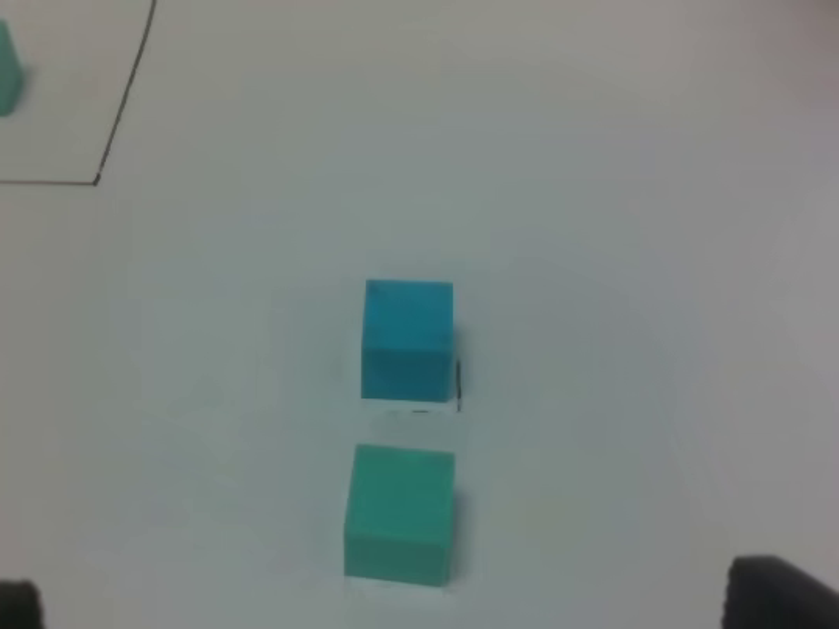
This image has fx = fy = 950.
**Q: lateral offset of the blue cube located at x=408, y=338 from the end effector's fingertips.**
The off-center distance of the blue cube located at x=408, y=338 from the gripper centerline is 3.5 centimetres right.

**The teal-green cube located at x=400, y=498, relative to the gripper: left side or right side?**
Relative to the gripper, the teal-green cube located at x=400, y=498 is on the right.

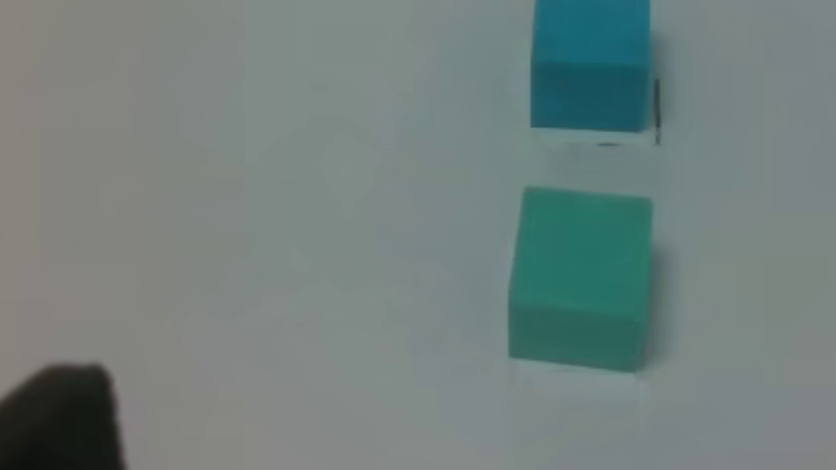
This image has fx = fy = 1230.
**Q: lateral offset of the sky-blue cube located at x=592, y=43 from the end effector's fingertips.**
The off-center distance of the sky-blue cube located at x=592, y=43 from the gripper centerline is 3.5 centimetres right.

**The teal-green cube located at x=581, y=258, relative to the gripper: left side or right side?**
Relative to the gripper, the teal-green cube located at x=581, y=258 is on the right.

